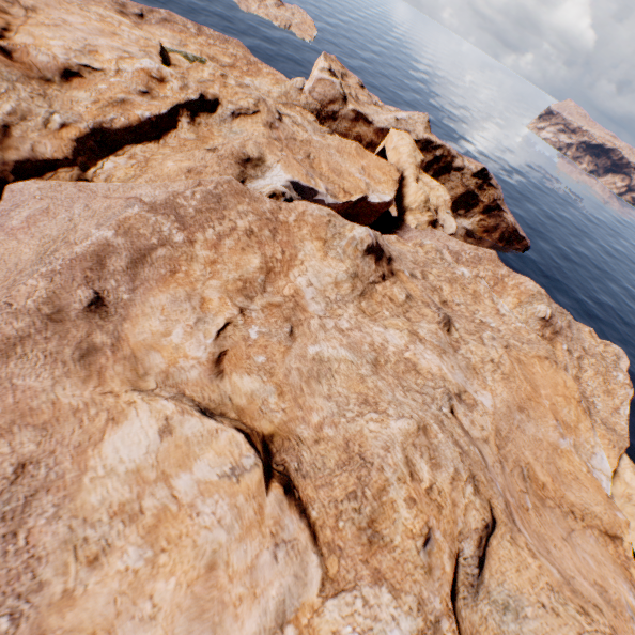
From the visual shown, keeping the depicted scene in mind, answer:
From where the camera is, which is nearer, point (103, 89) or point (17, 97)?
point (17, 97)

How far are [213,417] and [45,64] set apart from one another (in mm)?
32461

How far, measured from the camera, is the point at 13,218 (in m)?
19.3

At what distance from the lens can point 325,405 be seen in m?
17.9

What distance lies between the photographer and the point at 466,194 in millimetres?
62898

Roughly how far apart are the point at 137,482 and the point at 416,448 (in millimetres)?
12006

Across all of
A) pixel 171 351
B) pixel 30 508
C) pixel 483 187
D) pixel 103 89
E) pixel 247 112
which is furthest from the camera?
pixel 483 187

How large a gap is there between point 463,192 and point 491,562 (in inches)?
2397

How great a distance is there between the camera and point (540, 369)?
26.1m

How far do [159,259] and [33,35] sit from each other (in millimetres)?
26849

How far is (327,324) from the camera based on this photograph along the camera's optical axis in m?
22.5

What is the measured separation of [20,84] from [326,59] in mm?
57316

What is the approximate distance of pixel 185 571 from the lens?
36.8ft

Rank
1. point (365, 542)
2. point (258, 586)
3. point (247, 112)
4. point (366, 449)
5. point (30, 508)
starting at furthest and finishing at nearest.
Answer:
point (247, 112)
point (366, 449)
point (365, 542)
point (258, 586)
point (30, 508)

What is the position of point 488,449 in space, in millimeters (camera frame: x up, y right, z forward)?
(-7720, 9973, 19926)

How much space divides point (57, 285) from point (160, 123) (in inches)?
833

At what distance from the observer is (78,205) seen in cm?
2068

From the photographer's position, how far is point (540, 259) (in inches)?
2846

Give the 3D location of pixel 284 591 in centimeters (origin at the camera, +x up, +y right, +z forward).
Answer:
(-976, -116, 1208)

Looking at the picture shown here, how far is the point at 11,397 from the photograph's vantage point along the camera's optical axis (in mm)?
12234

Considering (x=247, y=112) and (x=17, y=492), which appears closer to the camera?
(x=17, y=492)

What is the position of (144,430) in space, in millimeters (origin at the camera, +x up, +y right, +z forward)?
(-4408, -6744, 13328)

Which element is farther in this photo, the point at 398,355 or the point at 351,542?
the point at 398,355
